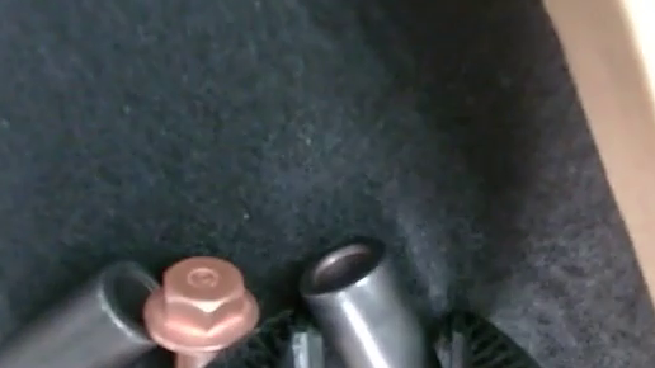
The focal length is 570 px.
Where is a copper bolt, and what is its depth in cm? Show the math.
Position in the image: (201, 311)
Edges: (155, 340), (241, 276)
Apparent size = sqrt((241 - 155)^2 + (340 - 276)^2) = 107 px
Physical size ≈ 2.1 cm
Depth = focal length * physical size / apparent size = 570 * 2.1 / 107 = 11.2 cm
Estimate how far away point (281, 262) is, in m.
0.117
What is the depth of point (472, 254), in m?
0.115
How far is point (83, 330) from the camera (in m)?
0.113
